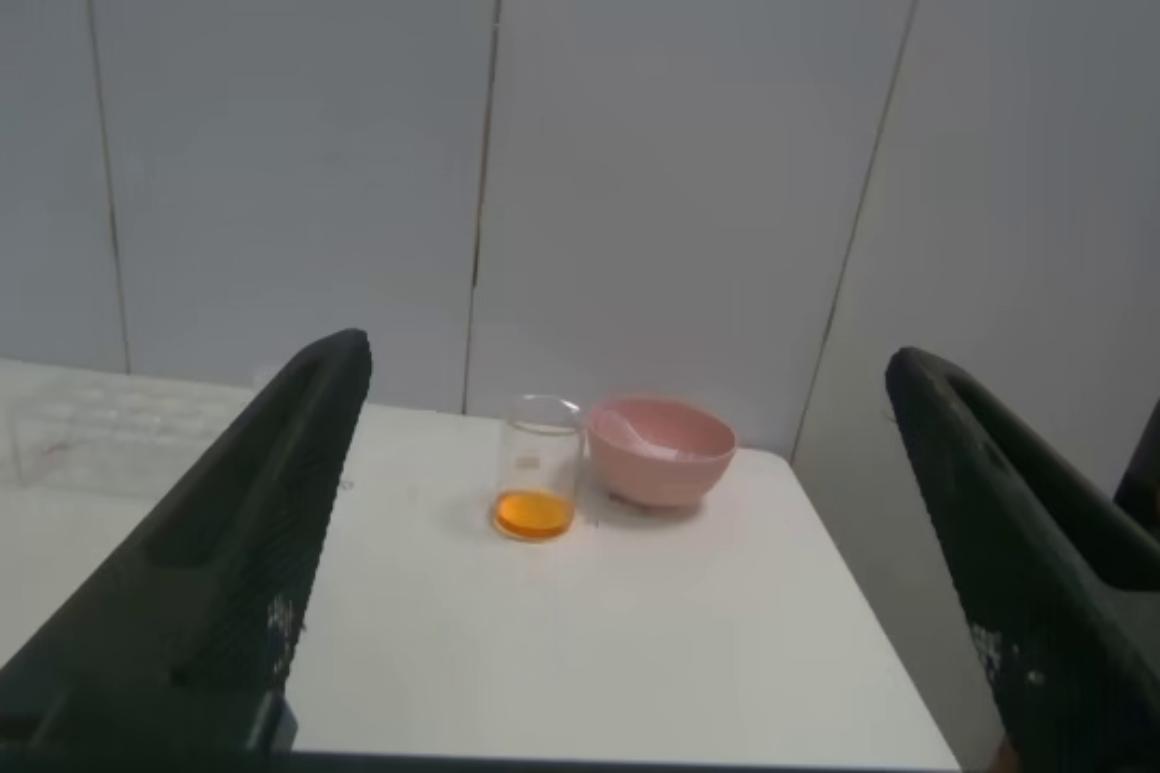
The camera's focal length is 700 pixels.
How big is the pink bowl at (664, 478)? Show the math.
Physical size ≈ 14.5 cm
Edge pixels: (590, 450), (735, 450)
Apparent size = 735 − 590 = 145 px
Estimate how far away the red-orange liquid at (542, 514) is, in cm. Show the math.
Physical size ≈ 6.8 cm
Edge pixels: (495, 514), (571, 514)
Apparent size = 571 − 495 = 76 px
Depth = focal length × physical size ÷ apparent size = 700 × 6.8 ÷ 76 = 62.6 cm
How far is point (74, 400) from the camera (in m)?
0.747
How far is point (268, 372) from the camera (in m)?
0.824
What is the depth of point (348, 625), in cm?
48.5
